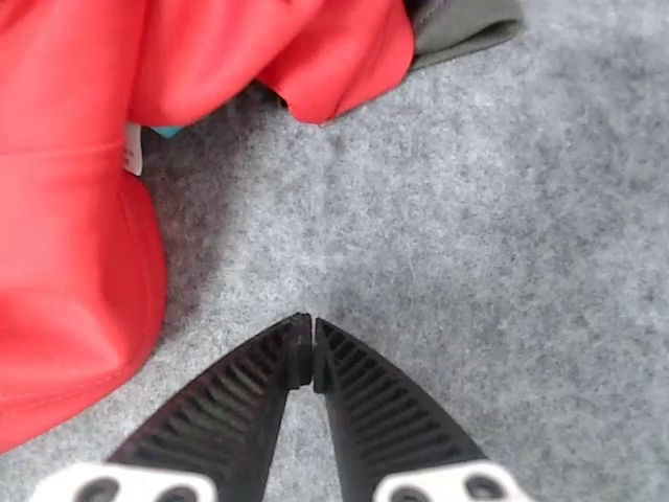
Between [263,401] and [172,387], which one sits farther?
[172,387]

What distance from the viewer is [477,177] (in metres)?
0.140

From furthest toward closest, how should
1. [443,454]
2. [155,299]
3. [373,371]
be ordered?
[155,299], [373,371], [443,454]

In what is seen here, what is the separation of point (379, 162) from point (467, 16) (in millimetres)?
49

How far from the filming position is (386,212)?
14.1cm

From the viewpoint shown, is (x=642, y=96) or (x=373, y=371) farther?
(x=642, y=96)

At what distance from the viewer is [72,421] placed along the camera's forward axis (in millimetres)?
142

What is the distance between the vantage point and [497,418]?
0.432 feet

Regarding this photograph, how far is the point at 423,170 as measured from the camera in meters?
0.141

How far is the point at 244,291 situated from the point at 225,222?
2.2 centimetres

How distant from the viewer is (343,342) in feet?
0.384

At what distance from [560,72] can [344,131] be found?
66mm

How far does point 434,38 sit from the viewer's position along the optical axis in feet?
0.462

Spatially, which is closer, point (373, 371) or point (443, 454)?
point (443, 454)

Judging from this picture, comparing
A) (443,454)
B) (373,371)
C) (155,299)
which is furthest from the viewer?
(155,299)

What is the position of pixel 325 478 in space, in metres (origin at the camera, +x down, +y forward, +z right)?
(0.064, 0.134, -0.005)

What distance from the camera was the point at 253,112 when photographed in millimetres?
147

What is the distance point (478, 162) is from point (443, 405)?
0.071 meters

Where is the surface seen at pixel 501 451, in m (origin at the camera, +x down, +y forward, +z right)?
(0.055, 0.131, 0.043)

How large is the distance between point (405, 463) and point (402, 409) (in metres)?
0.014

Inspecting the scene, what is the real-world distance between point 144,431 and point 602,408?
0.116 metres

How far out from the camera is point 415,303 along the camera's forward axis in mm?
137

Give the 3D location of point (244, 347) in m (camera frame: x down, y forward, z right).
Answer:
(0.022, 0.110, -0.023)
